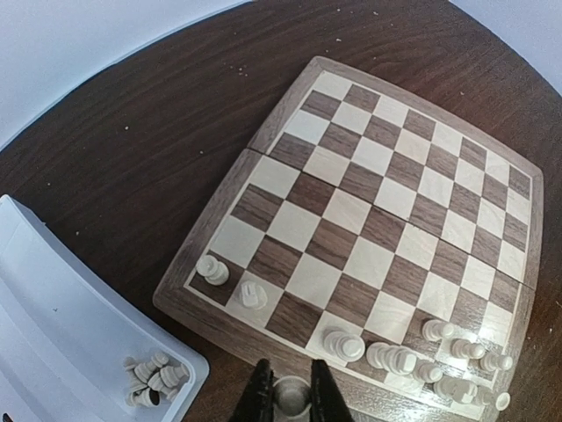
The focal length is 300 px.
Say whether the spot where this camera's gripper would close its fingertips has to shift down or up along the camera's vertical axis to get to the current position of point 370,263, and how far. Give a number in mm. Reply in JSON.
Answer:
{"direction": "up", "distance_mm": 21}

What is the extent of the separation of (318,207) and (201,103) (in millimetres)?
177

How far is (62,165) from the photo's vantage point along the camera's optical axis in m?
0.26

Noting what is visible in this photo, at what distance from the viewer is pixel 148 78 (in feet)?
1.01

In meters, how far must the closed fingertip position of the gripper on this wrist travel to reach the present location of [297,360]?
0.10

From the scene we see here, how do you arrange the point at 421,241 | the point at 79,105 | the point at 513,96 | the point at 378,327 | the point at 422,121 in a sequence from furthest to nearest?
the point at 513,96, the point at 79,105, the point at 422,121, the point at 421,241, the point at 378,327

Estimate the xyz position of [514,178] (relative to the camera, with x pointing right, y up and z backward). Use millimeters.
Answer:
(228, 41, -238)

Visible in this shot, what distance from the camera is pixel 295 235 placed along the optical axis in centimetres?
21.3

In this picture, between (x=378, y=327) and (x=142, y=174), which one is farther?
(x=142, y=174)

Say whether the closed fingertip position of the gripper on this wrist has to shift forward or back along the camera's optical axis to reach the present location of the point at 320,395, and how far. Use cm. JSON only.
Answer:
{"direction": "back", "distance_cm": 2.6}

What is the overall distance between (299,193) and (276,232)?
36 mm

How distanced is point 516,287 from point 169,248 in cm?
30.1

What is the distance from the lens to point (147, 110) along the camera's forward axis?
28.8 cm

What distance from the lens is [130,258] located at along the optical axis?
229 millimetres

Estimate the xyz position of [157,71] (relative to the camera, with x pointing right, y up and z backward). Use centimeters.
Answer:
(-16.3, 18.3, -31.2)

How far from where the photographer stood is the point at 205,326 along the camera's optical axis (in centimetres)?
18.9

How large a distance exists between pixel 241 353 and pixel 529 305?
0.799 ft

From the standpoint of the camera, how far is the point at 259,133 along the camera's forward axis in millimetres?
245

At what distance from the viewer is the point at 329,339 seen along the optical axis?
0.613ft

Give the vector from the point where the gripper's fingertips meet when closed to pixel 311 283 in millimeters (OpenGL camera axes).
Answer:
(14, 9, -108)

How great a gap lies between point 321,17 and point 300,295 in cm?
38.0

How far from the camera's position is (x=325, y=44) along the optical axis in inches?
13.04

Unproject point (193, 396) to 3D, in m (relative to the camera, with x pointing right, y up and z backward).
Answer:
(-0.071, -0.131, -0.186)

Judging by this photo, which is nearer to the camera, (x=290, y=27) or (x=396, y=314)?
(x=396, y=314)

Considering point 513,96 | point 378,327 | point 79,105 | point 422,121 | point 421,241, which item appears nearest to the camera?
point 378,327

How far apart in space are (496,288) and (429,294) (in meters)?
0.07

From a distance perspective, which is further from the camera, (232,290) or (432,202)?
(432,202)
